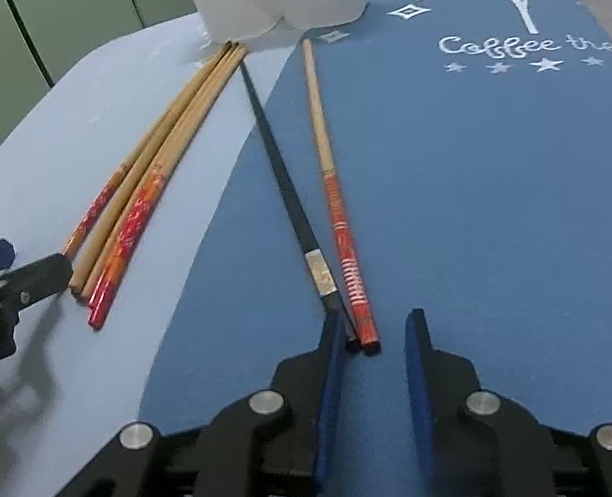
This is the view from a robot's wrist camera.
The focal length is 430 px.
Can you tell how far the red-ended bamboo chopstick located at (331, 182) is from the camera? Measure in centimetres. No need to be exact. About 18 cm.
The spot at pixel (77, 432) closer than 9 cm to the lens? No.
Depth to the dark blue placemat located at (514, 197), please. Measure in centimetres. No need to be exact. About 15 cm.
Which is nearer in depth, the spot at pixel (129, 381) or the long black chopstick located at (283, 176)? The spot at pixel (129, 381).
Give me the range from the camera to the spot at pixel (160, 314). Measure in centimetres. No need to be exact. About 17 cm.
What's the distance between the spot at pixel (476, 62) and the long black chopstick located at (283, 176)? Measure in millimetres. About 136 mm.
